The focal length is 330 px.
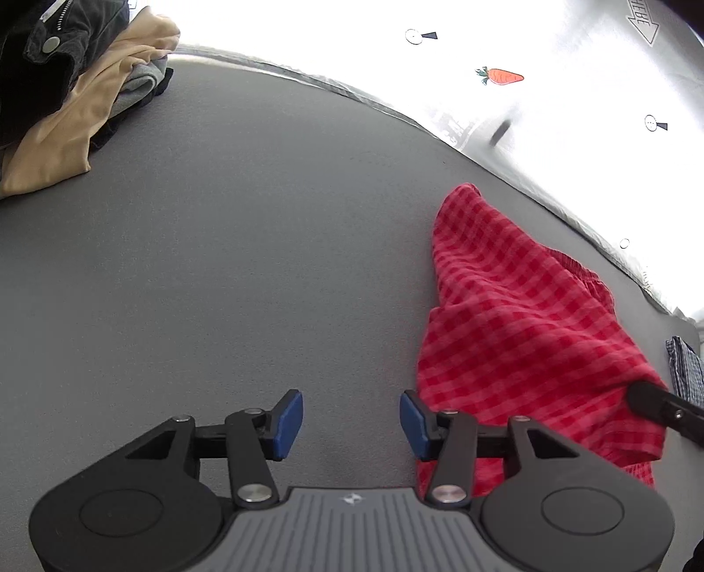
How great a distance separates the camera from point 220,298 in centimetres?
21.4

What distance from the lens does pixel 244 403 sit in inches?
7.35

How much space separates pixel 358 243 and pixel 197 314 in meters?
0.15

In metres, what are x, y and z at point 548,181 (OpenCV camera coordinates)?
(0.358, -0.252, 0.475)

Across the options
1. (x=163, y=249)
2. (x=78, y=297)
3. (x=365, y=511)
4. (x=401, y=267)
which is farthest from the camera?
(x=401, y=267)

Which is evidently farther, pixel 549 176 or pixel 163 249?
pixel 549 176

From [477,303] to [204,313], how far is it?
0.17m

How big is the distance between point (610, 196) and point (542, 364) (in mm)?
540

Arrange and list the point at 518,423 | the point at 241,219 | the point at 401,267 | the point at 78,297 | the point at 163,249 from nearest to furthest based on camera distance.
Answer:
the point at 518,423 < the point at 78,297 < the point at 163,249 < the point at 241,219 < the point at 401,267

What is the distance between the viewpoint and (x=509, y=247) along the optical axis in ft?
0.71

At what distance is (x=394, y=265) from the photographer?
0.929 feet

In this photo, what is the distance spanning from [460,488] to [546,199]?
60.3 cm

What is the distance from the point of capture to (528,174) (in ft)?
1.56

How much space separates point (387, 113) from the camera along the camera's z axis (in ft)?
1.49

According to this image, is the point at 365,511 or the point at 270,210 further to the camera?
the point at 270,210

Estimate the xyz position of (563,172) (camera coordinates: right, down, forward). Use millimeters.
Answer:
(377, -262, 447)

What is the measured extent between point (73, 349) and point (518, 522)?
24.2 cm

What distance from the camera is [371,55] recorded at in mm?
378

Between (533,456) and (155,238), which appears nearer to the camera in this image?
(533,456)

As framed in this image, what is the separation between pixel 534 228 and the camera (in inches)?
17.14

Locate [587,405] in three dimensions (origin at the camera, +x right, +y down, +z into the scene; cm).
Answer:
(12.8, 4.6, 13.9)

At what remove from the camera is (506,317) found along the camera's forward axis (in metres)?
0.17
